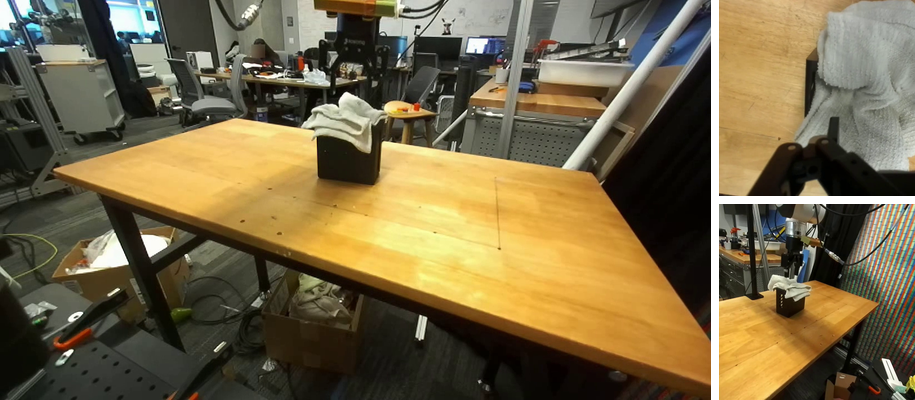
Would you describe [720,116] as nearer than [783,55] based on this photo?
No

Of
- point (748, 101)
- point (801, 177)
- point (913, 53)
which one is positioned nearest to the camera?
point (801, 177)

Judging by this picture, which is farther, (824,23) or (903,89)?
(824,23)

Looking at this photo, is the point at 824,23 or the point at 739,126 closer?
the point at 824,23

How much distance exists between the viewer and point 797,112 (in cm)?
36.2

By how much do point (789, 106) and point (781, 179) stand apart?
27.1 cm

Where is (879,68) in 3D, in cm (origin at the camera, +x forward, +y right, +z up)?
(17.2, 5.5, 2.7)

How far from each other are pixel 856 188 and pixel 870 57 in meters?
0.12

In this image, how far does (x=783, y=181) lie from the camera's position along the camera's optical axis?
0.296 feet

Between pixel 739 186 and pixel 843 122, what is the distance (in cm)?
33.3

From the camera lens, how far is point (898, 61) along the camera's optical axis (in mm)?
173

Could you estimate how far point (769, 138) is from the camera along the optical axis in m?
0.38

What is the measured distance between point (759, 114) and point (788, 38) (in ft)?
0.46

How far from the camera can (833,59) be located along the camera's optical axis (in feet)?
0.58

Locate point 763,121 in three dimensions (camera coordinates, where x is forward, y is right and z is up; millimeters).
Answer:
(373, -94, -41)

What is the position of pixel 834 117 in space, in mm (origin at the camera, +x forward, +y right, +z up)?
(154, 14, -16)

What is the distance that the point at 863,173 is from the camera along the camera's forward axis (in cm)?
8.4

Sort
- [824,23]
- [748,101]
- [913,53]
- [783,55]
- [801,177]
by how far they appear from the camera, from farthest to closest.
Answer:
[748,101] > [783,55] > [824,23] > [913,53] > [801,177]

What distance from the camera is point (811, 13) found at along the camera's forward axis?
0.31 m

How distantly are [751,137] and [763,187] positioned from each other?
31.5 centimetres

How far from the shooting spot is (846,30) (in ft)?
0.56

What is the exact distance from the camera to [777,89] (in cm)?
35.0
